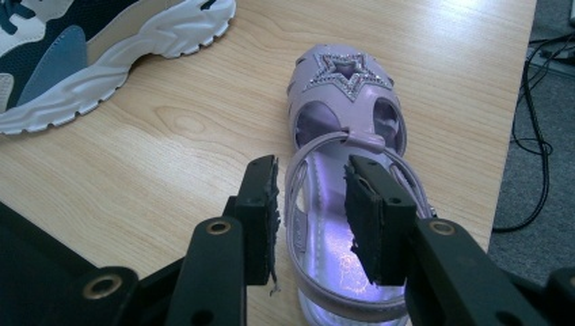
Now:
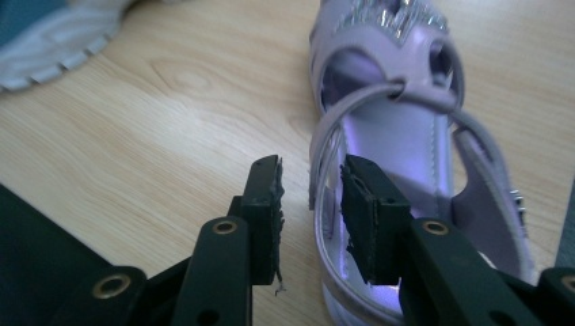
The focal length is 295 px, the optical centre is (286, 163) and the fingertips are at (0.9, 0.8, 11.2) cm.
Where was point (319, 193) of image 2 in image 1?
[290, 212]
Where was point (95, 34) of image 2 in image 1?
[108, 87]
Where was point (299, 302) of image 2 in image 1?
[279, 308]
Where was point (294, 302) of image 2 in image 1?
[275, 308]
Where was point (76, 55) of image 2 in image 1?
[92, 104]
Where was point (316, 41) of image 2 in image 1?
[292, 95]
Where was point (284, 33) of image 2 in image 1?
[267, 86]
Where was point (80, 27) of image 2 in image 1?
[97, 81]
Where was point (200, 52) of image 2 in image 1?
[196, 101]
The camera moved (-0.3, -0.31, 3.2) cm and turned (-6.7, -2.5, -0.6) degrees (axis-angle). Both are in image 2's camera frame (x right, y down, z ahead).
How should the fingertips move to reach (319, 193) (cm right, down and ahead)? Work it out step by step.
Same point in image 1: (290, 212)
Lens distortion: small
Corrected for the turn = (290, 212) rotated by (6.7, 2.5, 0.6) degrees = (302, 177)
Shift in x = 302 - 319 = -17 px
Pixels from centre = 302 - 286 = 16 px
Depth = (focal length × move right - pixels from centre × move ahead) / shift = (295 × (-0.3) - 16 × 3.2) / (-17) = (-88.5 - 51.2) / (-17) = -139.7 / (-17) = 8.2 cm
Right of the camera = (x - centre x) × depth / focal length = (319 - 286) × 8.2 / 295 = 0.9 cm
Down from the camera = (y - centre y) × depth / focal length = (193 - 163) × 8.2 / 295 = 0.8 cm
From the fingertips = (right, down, depth) - fingertips = (0.9, 0.8, 8.2) - (0.9, 0.8, 11.2) = (0.0, 0.0, -3.0) cm
Between the fingers? maybe
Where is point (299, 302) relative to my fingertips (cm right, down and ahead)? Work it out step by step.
Same point in image 1: (279, 308)
Lens distortion: small
Corrected for the turn = (279, 308) rotated by (6.7, 2.5, 0.6) degrees = (291, 267)
Shift in y = 267 - 302 = -35 px
Pixels from centre = 267 - 163 = 104 px
Depth = (focal length × move down - pixels from centre × move ahead) / shift = (295 × (-0.31) - 104 × 3.2) / (-35) = (-91.45 - 332.8) / (-35) = -424.25 / (-35) = 12.1 cm
Right of the camera = (x - centre x) × depth / focal length = (299 - 286) × 12.1 / 295 = 0.5 cm
Down from the camera = (y - centre y) × depth / focal length = (302 - 163) × 12.1 / 295 = 5.7 cm
From the fingertips = (right, down, depth) - fingertips = (0.5, 5.7, 12.1) - (0.9, 0.8, 11.2) = (-0.4, 4.9, 0.9) cm
Between the fingers? no
